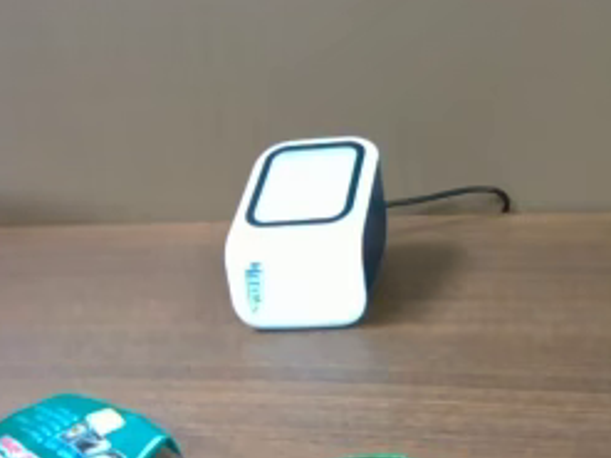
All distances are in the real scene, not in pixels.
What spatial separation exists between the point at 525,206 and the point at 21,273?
1.356 feet

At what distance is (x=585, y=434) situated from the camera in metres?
0.37

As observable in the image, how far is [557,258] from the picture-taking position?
54.3cm

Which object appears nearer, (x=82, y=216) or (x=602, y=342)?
(x=602, y=342)

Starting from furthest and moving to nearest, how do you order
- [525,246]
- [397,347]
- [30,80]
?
[30,80] > [525,246] > [397,347]

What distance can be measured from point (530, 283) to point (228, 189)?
0.978 feet

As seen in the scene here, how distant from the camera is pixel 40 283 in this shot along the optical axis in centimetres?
68.2

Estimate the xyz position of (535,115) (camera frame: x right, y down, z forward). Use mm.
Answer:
(173, -86, 584)

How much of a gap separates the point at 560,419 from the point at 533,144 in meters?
0.27

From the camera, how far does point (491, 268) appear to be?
0.55 metres

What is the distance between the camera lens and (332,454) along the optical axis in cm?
40.2

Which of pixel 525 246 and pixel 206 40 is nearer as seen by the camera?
pixel 525 246

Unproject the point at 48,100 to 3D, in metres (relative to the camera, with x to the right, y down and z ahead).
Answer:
(-0.213, -0.110, 0.742)

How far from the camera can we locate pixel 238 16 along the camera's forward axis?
25.15 inches

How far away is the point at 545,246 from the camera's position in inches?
22.13

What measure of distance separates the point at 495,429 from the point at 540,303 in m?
0.13

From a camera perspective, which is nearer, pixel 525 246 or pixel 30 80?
pixel 525 246

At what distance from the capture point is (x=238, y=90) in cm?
66.9

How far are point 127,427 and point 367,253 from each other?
182mm

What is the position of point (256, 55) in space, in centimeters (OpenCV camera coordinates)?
(-3.4, -13.5, 64.9)

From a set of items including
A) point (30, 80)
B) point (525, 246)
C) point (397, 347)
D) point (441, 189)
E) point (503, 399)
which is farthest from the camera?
point (30, 80)

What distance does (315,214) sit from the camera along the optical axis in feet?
1.71

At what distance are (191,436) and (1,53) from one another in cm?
43.4
